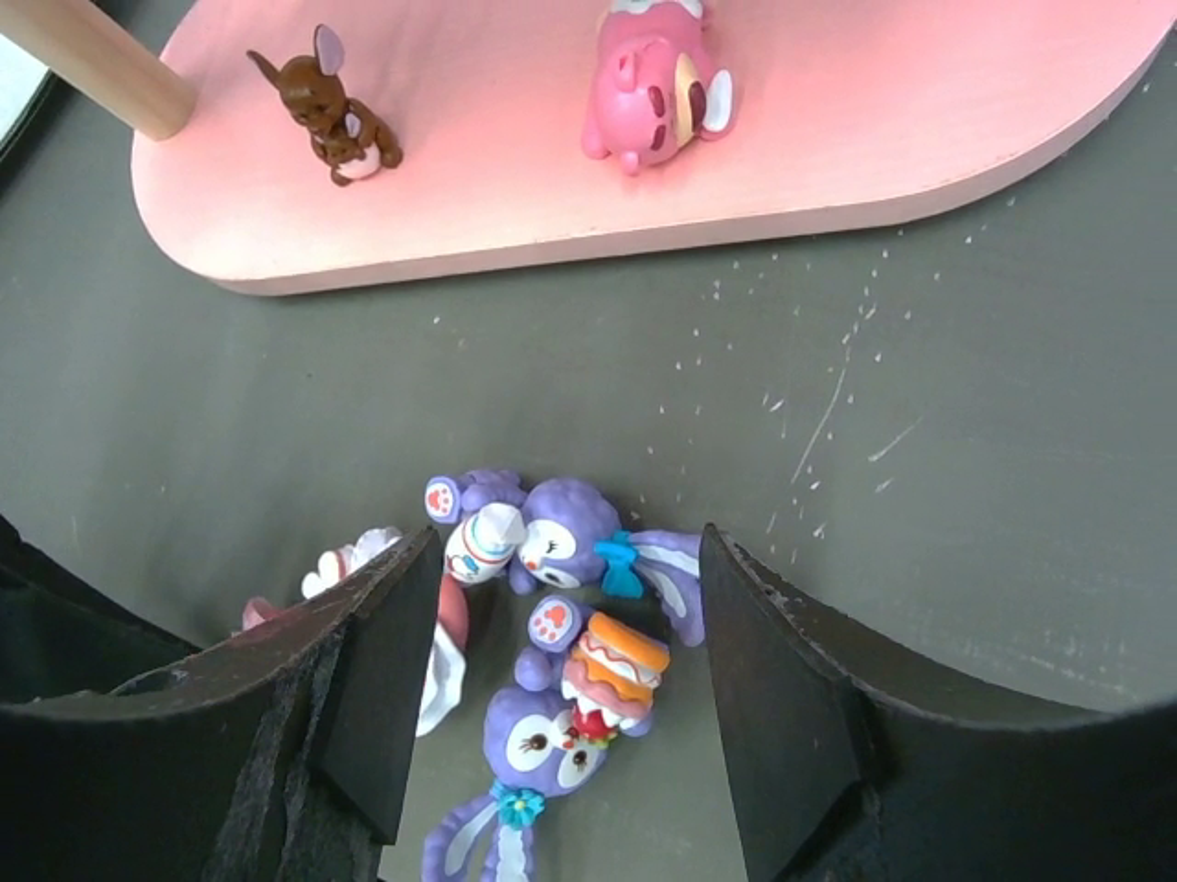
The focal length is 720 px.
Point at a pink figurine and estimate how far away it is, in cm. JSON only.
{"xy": [659, 90], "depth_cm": 19.6}
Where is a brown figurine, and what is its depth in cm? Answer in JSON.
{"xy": [354, 138], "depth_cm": 25.1}
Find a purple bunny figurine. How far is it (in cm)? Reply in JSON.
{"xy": [537, 754], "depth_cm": 19.5}
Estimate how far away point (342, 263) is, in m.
0.263
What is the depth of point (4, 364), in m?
0.360
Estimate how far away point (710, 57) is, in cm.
21.6
